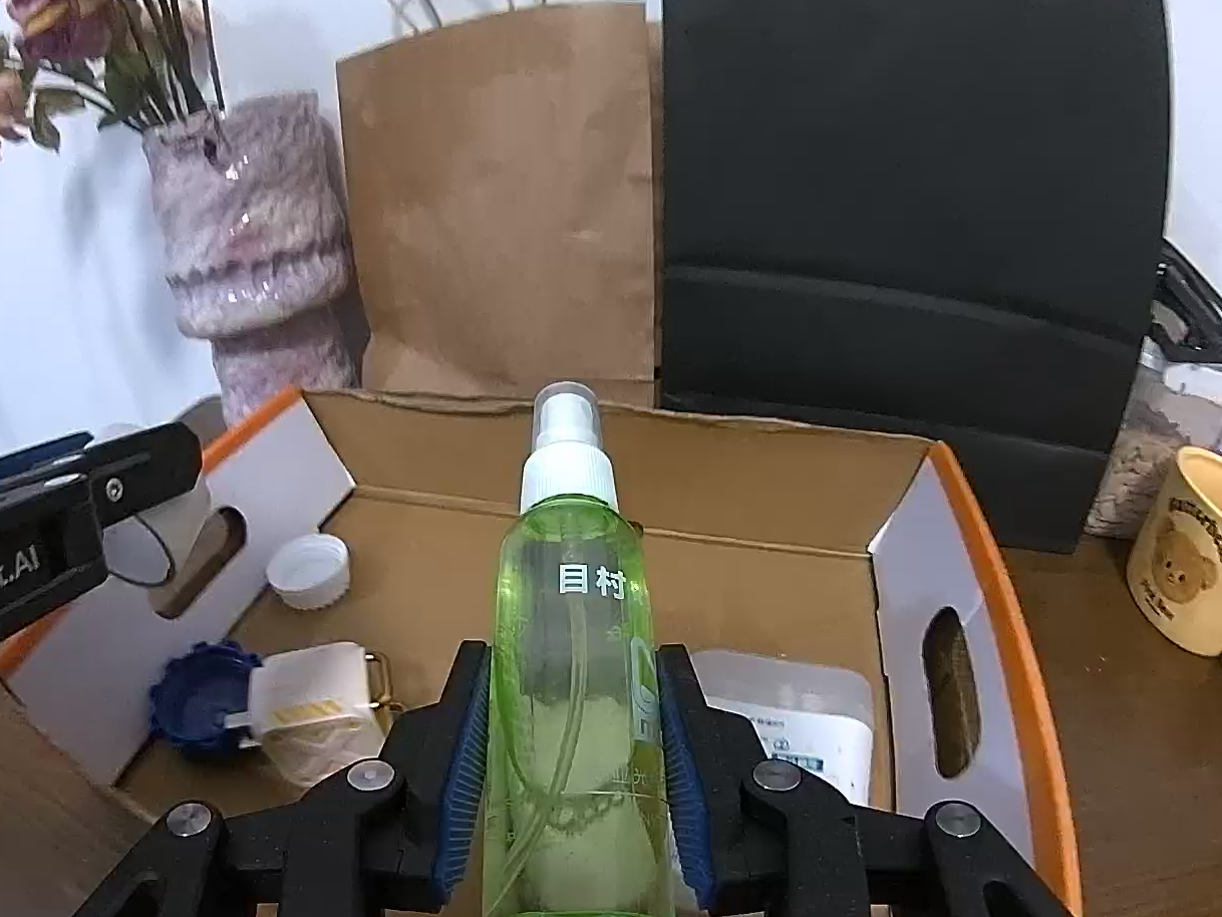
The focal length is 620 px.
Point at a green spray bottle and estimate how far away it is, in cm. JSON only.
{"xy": [578, 692], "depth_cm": 9.7}
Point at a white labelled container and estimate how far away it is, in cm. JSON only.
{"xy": [794, 722], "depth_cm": 15.8}
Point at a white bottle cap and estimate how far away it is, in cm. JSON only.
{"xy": [309, 572], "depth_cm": 26.5}
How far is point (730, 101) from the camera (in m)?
0.21
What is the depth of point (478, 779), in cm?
9.3
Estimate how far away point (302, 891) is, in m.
0.05
